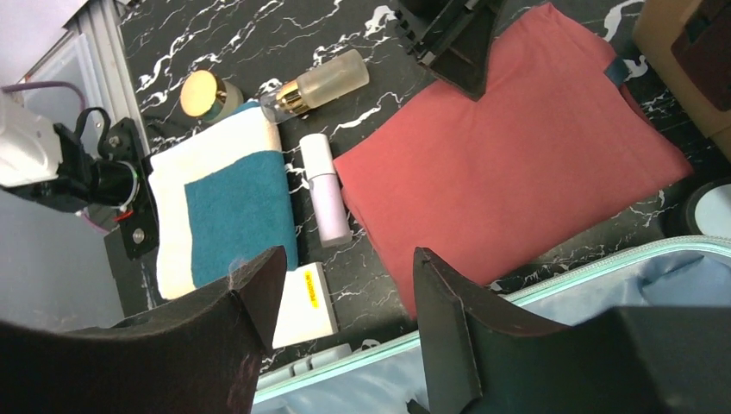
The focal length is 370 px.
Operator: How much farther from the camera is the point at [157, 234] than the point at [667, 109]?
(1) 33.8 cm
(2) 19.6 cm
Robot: 2
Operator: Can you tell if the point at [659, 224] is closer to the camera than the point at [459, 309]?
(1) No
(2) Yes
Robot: 1
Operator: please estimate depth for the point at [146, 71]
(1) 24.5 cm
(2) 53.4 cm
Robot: 2
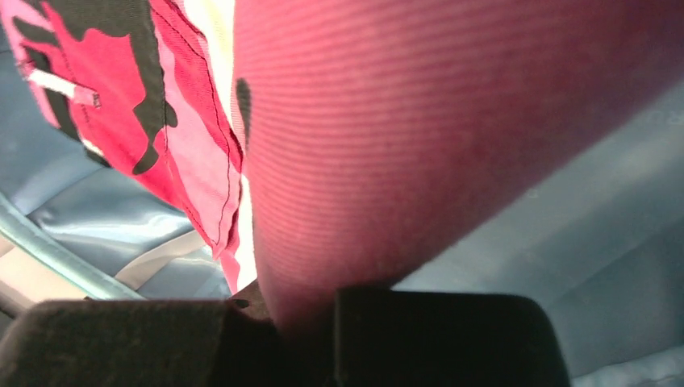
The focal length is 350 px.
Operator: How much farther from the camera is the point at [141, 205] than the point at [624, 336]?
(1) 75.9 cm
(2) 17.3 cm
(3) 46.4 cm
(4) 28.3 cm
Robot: 2
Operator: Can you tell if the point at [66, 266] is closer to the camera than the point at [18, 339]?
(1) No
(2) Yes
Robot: 1
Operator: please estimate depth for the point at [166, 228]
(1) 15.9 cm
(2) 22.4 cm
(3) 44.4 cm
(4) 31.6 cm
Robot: 4
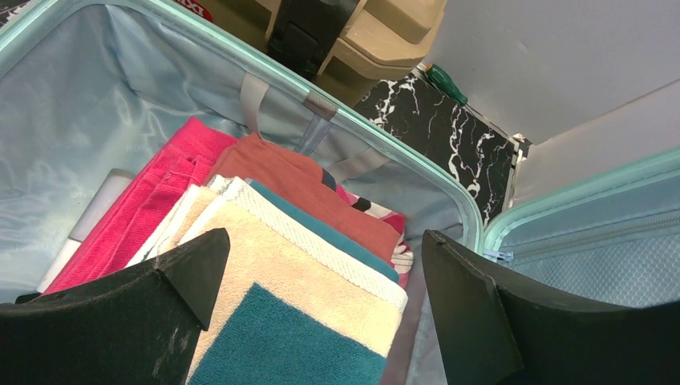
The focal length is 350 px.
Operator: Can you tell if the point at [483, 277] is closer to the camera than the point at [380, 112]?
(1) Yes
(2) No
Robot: 1
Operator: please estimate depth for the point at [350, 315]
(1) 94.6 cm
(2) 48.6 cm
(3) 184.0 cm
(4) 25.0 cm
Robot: 4
